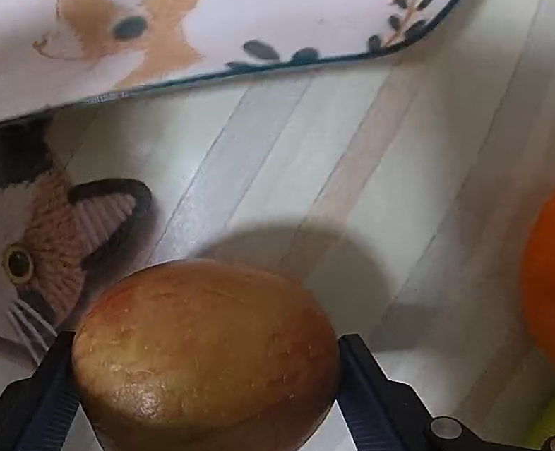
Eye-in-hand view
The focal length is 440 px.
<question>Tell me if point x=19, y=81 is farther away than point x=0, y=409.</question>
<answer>yep</answer>
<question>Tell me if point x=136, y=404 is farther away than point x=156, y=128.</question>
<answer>nope</answer>
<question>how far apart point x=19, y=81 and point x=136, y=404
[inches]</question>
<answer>4.9 inches</answer>
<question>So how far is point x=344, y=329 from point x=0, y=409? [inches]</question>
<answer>4.2 inches</answer>
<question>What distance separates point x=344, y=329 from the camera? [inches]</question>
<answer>5.6 inches</answer>
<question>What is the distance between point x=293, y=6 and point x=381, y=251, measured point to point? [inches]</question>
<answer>3.3 inches</answer>
